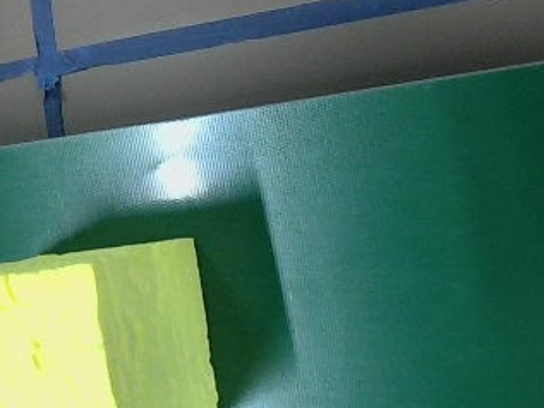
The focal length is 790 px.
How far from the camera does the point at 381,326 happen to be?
241mm

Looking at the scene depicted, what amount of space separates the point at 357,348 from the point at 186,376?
0.05m

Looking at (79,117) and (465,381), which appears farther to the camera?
(79,117)

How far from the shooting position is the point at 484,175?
0.23 m

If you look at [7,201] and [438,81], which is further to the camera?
[7,201]

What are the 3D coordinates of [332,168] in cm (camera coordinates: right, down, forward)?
(1.8, -1.1, 24.3)

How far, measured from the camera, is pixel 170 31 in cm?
33.0

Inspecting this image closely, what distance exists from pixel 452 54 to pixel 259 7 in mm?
78

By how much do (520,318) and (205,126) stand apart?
11.3 cm

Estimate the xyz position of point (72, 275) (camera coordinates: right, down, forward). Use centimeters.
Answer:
(-5.0, 1.8, 20.0)

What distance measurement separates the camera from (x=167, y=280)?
238 millimetres

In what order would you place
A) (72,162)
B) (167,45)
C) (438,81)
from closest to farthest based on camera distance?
(438,81)
(72,162)
(167,45)

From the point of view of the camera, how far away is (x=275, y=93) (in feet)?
1.04

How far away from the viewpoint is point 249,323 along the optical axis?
25.4 cm

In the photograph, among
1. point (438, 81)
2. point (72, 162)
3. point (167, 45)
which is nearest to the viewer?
point (438, 81)

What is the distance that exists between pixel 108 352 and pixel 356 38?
0.538ft

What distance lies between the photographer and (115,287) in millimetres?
210

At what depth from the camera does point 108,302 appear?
205 mm

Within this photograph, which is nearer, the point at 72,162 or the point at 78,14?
the point at 72,162

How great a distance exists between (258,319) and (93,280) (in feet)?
0.23

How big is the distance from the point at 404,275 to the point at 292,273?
0.04 metres

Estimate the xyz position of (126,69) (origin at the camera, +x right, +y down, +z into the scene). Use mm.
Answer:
(-61, -56, 338)

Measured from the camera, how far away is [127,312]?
0.701 feet
